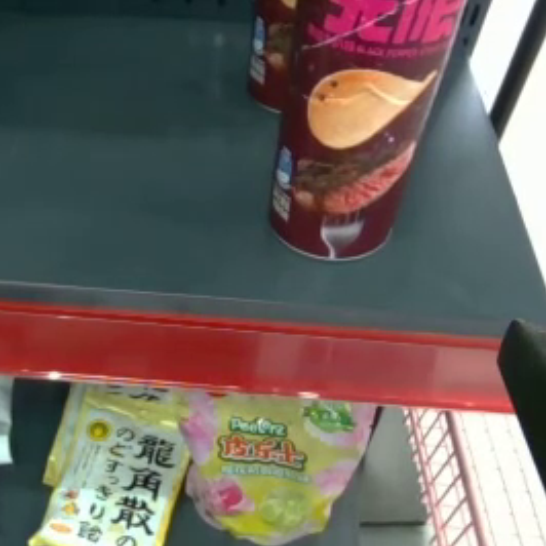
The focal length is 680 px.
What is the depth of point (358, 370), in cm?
33.2
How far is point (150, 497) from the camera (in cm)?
69.8
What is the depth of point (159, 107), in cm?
43.3
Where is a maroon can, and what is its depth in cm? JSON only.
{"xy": [374, 40], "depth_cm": 25.5}
